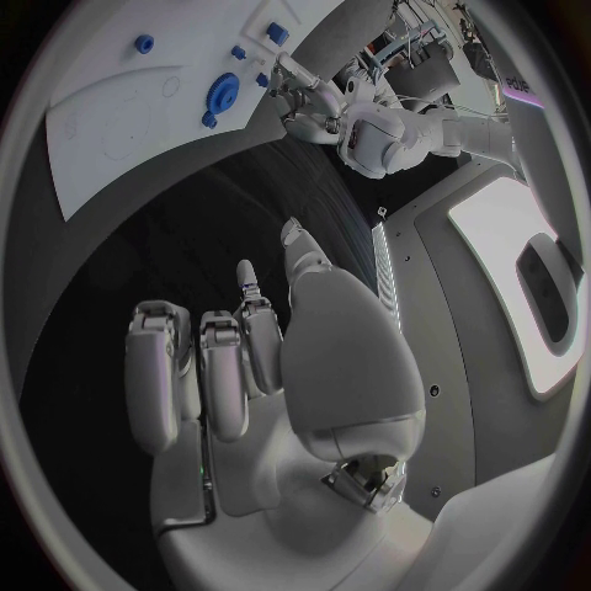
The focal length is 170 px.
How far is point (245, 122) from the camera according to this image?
304 millimetres

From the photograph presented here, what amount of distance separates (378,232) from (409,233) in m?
0.76

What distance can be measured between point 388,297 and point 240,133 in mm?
2089

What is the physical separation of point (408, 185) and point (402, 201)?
27.8 cm

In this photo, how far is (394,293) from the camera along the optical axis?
1.83m

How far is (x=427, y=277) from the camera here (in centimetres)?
151.1

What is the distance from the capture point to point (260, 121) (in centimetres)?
37.4

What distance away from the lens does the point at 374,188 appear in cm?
257.3

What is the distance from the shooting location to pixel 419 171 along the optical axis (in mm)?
2094

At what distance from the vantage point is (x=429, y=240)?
5.606 ft

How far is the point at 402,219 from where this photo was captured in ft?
8.00

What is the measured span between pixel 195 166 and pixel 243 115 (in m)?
0.14

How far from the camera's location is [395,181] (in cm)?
236.4

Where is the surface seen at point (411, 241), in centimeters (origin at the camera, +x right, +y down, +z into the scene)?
(176.7, -62.7, 199.6)

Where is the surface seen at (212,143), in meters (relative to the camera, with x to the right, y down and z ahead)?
(-0.170, -0.265, 0.279)

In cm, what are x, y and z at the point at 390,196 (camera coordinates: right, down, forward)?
(186.1, -147.6, 254.6)

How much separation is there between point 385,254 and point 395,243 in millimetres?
224

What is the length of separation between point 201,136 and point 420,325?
1894 millimetres
